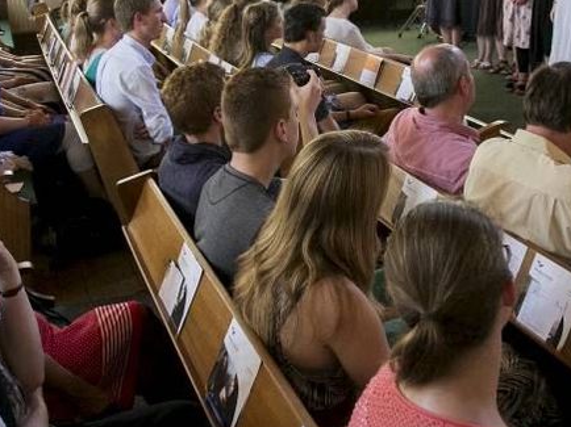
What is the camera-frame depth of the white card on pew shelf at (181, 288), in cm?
203.5
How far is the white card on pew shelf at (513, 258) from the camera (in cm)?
198.0
